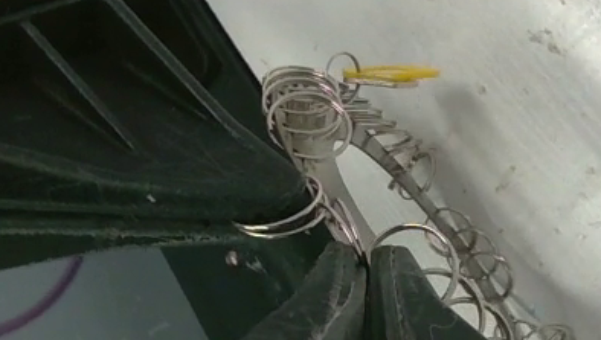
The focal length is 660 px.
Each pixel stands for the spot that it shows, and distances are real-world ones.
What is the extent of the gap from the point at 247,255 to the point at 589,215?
0.645ft

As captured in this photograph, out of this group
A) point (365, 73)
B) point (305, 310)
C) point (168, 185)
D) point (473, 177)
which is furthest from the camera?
point (365, 73)

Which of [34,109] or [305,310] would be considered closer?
[305,310]

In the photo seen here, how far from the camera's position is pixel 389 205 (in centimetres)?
30.2

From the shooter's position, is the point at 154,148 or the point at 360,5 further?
the point at 360,5

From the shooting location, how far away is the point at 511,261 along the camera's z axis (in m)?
0.26

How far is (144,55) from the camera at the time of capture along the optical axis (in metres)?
0.18

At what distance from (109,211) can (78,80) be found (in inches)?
1.36

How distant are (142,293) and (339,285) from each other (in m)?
0.37

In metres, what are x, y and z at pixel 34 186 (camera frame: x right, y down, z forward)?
(-0.056, 0.004, 0.148)

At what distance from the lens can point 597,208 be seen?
237mm

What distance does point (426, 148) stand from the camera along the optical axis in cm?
29.0

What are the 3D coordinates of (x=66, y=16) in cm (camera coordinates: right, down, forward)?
(-5.8, -3.9, 17.5)

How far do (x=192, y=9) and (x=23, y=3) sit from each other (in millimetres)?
236

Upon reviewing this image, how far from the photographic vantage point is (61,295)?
1.776 ft

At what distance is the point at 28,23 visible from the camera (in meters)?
0.17

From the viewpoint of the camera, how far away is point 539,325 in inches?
10.05

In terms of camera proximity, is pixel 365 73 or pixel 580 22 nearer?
pixel 580 22

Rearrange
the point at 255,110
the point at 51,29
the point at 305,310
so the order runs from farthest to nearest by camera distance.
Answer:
the point at 255,110 → the point at 51,29 → the point at 305,310

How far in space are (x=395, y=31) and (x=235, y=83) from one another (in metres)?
0.11

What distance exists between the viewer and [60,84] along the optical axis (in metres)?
0.17

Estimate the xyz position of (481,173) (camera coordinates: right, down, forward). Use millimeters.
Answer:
(76, 1, 272)

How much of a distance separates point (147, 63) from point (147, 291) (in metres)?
0.31
